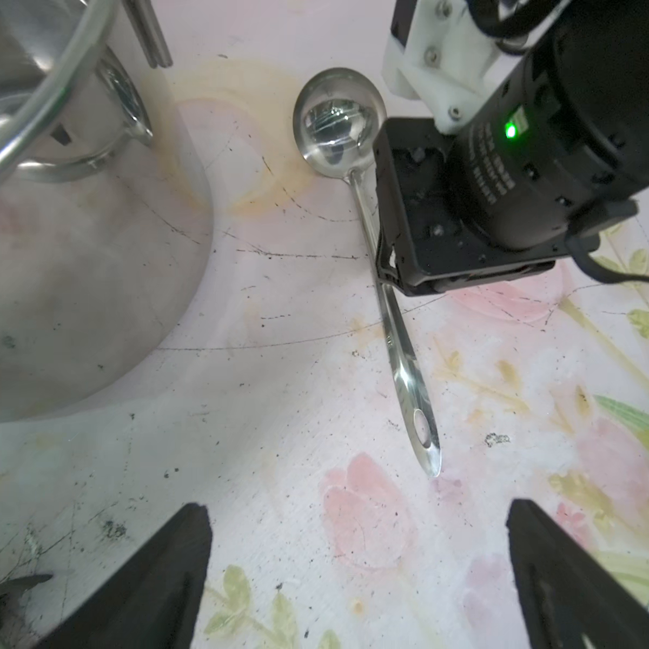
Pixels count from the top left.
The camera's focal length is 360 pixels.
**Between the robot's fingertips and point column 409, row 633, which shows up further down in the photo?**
point column 409, row 633

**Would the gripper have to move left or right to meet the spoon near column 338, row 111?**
left

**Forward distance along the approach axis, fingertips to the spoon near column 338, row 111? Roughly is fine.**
26 cm

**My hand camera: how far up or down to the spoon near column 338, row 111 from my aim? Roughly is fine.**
9 cm up

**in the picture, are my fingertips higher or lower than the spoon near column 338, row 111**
lower

